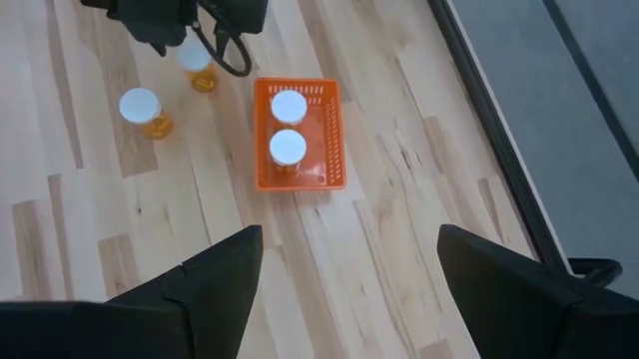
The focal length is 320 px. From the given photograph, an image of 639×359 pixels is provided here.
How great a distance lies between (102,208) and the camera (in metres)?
0.413

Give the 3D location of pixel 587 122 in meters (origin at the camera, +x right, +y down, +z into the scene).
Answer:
(1.351, -0.299, 1.620)

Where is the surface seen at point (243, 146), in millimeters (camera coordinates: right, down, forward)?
(-109, -50, 458)

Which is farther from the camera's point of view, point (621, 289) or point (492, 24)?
point (492, 24)

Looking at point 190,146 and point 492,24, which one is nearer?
point 190,146

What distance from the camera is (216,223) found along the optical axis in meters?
0.428

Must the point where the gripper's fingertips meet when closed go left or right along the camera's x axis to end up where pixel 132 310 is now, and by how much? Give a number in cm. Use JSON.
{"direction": "left", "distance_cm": 3.7}

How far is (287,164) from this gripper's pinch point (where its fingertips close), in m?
0.292

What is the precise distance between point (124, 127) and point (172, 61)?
119 mm

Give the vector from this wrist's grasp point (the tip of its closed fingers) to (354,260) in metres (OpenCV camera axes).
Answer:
(0.036, 0.090, 0.332)

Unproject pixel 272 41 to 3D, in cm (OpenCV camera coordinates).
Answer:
(-7.6, -21.9, 50.4)

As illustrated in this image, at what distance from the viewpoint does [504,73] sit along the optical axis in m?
1.622

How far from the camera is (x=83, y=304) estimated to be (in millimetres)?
38

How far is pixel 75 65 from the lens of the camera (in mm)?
453

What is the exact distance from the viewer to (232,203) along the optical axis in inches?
17.23

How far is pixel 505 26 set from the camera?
1700 millimetres

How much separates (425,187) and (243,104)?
0.296 metres

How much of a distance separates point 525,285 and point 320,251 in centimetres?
38.2

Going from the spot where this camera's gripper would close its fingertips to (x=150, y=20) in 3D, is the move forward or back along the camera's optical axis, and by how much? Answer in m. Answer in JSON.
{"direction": "forward", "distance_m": 0.173}

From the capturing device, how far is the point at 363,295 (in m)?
0.432

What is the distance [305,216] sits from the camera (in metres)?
0.447

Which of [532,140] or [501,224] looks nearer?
[501,224]

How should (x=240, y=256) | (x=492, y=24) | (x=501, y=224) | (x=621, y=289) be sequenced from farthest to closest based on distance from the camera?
1. (x=492, y=24)
2. (x=621, y=289)
3. (x=501, y=224)
4. (x=240, y=256)

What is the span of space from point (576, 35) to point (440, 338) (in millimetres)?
2077

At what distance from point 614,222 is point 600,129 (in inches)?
18.78

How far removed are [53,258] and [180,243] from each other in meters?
0.149

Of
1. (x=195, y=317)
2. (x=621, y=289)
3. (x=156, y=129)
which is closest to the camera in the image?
(x=195, y=317)
